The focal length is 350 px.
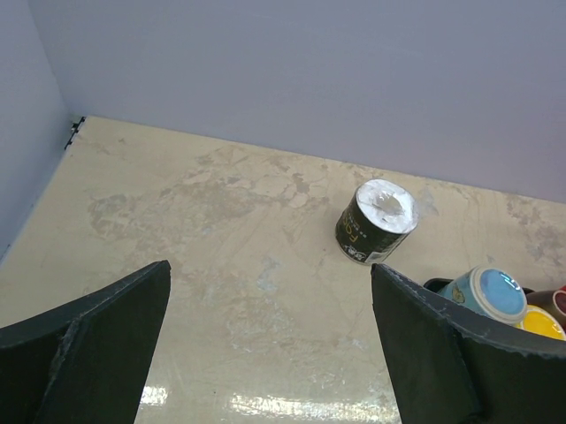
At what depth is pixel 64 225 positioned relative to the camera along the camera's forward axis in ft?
1.62

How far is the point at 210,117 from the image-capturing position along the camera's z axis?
0.62m

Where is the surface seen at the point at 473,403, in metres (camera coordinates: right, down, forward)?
(0.038, 0.039, 0.070)

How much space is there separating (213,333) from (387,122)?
0.46 m

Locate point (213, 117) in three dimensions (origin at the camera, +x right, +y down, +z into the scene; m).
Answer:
(-0.135, -0.176, 0.619)

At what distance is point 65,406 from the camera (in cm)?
7.8

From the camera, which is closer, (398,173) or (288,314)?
(288,314)

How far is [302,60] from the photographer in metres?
0.53

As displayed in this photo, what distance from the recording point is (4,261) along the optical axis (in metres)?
0.45

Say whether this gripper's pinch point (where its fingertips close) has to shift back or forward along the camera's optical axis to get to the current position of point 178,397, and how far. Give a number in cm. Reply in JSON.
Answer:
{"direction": "forward", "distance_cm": 25.8}

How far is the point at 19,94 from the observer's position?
18.91 inches

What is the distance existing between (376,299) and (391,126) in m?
0.55

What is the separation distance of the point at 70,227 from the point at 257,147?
342 millimetres

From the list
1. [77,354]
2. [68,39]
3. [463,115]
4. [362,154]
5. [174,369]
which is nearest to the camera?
[77,354]

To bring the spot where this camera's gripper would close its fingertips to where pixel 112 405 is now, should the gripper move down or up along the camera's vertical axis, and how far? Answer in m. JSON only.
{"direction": "down", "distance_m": 0.031}

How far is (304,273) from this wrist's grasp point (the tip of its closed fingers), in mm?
393

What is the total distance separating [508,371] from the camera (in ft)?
0.19

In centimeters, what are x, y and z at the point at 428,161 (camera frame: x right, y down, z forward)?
(28.2, -10.8, 69.2)

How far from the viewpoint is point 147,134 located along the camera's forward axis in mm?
622

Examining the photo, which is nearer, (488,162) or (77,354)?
(77,354)

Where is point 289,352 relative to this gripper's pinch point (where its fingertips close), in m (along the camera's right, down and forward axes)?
(0.009, 0.160, 0.315)

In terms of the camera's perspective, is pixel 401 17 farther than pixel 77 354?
Yes

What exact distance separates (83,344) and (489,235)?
0.73 metres

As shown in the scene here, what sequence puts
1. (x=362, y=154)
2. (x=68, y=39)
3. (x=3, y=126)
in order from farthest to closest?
1. (x=362, y=154)
2. (x=68, y=39)
3. (x=3, y=126)

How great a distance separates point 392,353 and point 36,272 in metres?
0.49

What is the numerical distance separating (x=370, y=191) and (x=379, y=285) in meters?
0.40

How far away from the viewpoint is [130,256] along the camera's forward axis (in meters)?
0.49
